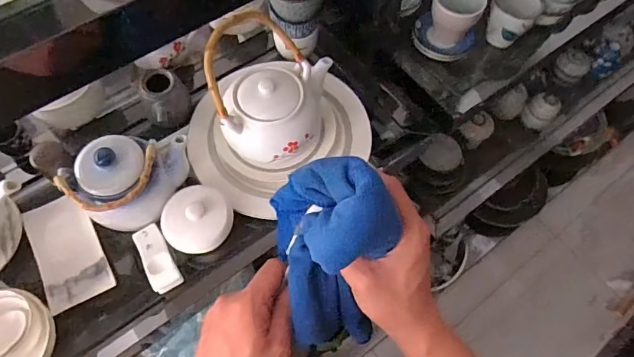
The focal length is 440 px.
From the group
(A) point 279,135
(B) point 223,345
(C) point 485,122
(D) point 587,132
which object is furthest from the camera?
(D) point 587,132

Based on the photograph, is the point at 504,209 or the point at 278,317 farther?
the point at 504,209

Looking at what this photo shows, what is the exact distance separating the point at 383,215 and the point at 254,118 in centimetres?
28.3

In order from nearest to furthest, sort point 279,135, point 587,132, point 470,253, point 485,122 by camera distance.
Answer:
point 279,135, point 485,122, point 470,253, point 587,132

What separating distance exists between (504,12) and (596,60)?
641mm

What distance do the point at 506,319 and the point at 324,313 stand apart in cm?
164.0

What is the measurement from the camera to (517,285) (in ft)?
5.589

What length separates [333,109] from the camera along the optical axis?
649 mm

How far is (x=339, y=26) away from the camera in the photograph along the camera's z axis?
2.494ft

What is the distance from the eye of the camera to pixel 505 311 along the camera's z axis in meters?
1.738

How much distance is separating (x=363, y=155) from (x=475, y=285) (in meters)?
1.394

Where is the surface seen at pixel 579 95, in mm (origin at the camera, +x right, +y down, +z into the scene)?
(712, -225, 1212)

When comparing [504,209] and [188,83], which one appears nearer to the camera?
[188,83]

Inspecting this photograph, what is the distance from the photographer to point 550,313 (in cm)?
162.3

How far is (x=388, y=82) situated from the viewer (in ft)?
2.519

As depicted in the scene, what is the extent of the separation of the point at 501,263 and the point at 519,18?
1.226 metres

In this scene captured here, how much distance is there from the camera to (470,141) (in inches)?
41.22

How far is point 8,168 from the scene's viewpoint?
0.647 meters

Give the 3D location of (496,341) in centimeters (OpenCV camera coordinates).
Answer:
(72.6, 66.0, 178.1)

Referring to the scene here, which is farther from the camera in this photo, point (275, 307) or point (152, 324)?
point (152, 324)

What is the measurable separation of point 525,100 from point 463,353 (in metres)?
0.908

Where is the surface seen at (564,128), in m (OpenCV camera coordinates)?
(0.687, -0.139, 1.235)

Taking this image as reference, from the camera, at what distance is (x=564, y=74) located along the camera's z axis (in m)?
1.155
